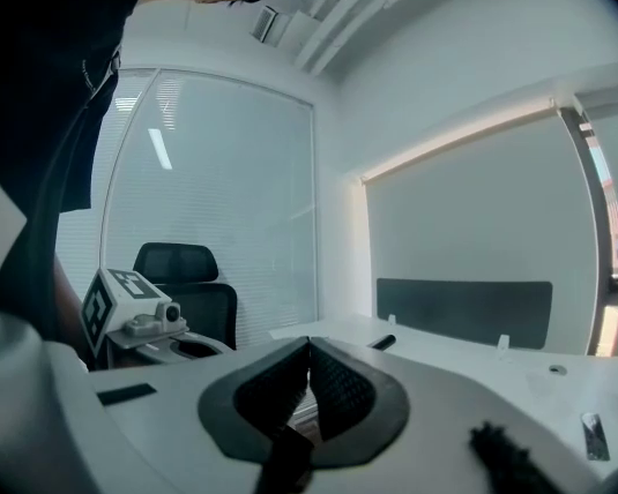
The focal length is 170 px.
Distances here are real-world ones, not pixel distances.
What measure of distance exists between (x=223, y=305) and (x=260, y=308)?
8.59 inches

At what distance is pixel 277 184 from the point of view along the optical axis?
3.363 ft

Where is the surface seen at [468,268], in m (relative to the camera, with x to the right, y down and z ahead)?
(0.777, 0.103, 0.664)

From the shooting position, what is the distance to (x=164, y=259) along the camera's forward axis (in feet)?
2.026

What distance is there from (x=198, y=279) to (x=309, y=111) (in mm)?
1428

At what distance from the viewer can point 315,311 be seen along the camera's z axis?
105.8 centimetres

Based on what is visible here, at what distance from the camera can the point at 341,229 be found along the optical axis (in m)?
1.204

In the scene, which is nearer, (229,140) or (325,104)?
(229,140)

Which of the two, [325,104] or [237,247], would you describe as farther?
[325,104]

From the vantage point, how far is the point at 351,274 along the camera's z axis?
120.2 cm

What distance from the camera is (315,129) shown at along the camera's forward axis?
46.95 inches

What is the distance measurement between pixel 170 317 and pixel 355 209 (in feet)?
4.237

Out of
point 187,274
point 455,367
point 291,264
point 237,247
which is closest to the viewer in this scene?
point 455,367

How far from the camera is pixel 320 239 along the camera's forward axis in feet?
3.661

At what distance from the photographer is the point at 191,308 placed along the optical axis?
65.5 centimetres

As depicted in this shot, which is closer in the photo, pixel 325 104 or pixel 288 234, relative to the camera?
pixel 288 234

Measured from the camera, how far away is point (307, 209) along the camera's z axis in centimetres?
110.8

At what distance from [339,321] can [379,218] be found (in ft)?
2.440

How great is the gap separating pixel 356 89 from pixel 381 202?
3.466 feet

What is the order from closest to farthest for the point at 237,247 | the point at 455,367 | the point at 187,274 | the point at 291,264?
the point at 455,367 → the point at 187,274 → the point at 237,247 → the point at 291,264

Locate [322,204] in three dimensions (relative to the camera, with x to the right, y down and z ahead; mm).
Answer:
(94, -288, 1159)

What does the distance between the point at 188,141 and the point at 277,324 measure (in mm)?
1164

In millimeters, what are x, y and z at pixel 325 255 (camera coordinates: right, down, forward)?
(106, 57, 1126)
